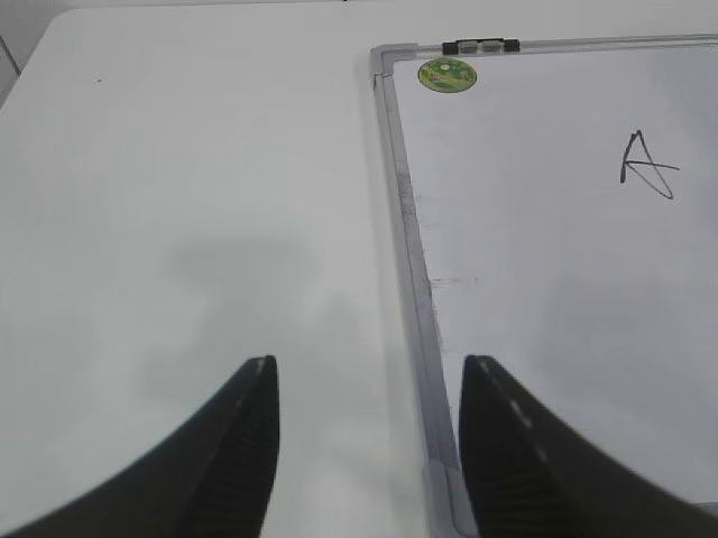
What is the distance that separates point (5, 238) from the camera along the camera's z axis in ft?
1.314

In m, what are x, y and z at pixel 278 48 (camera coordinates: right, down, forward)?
(-0.081, -0.203, 0.558)

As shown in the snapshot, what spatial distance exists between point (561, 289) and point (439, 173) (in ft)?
0.438

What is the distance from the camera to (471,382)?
106 mm

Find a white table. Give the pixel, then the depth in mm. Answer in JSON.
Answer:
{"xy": [192, 202], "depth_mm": 422}

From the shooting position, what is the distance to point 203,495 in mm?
71

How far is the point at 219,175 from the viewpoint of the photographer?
44.1cm

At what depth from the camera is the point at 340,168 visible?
444mm

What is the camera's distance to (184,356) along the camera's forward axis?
1.109 feet

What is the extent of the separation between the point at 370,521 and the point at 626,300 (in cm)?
21.2

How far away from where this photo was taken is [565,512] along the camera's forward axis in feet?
0.215

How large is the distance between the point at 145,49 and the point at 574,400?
505mm

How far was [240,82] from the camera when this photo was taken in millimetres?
522

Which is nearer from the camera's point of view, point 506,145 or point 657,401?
point 657,401

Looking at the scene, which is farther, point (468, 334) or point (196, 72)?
point (196, 72)

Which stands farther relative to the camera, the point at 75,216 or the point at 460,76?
the point at 460,76

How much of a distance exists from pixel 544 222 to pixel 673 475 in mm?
181

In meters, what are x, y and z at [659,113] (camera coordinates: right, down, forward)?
(0.259, -0.118, 0.480)
